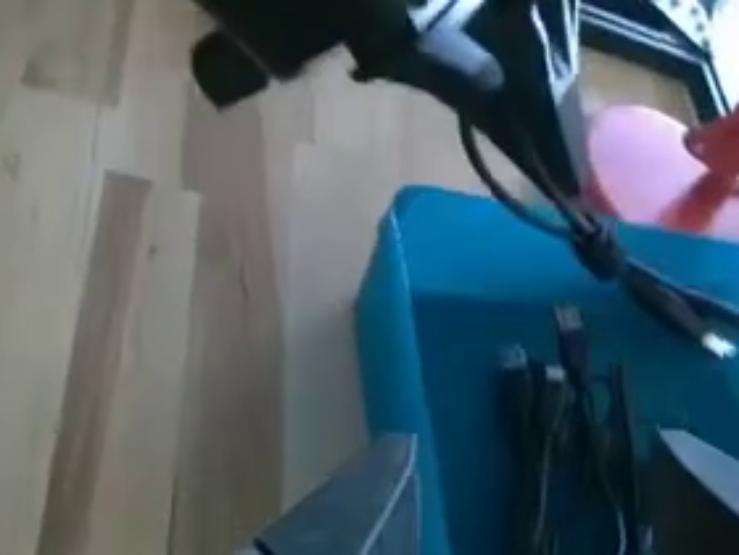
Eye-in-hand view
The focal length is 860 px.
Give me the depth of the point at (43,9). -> That's 463 mm.
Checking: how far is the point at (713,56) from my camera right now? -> Its depth is about 675 mm.
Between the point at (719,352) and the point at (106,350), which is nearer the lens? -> The point at (106,350) is closer.
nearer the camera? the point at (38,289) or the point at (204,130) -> Pretty sure it's the point at (38,289).
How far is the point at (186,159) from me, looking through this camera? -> 442 mm or so.
